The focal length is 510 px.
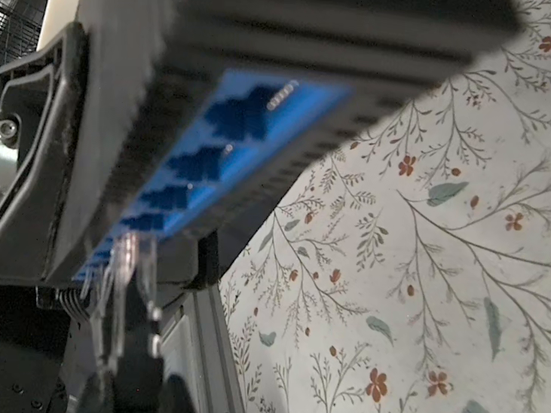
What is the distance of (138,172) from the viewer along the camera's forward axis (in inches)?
2.58

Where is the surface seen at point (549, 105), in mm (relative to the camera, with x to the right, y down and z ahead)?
(170, -65, 382)

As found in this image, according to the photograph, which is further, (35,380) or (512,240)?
(512,240)

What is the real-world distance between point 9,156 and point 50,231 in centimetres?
3.4

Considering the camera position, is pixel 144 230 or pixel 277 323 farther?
pixel 277 323

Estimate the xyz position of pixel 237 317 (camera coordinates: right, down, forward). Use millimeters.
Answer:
(-46, 107, 569)

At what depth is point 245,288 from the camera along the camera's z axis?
58.5 centimetres

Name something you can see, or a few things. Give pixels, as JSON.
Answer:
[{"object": "clear plug", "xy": [128, 272]}]

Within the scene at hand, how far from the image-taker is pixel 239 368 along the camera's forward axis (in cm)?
52.8

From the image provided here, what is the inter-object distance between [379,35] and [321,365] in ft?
1.39

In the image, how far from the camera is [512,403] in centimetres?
32.5

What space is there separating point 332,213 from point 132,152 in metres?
0.46

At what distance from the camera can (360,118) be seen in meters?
0.06

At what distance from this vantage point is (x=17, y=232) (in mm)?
128

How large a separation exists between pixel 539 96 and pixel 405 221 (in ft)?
0.39

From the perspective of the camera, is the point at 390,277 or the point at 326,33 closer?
the point at 326,33

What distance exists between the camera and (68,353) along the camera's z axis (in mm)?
256

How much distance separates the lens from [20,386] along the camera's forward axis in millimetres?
246
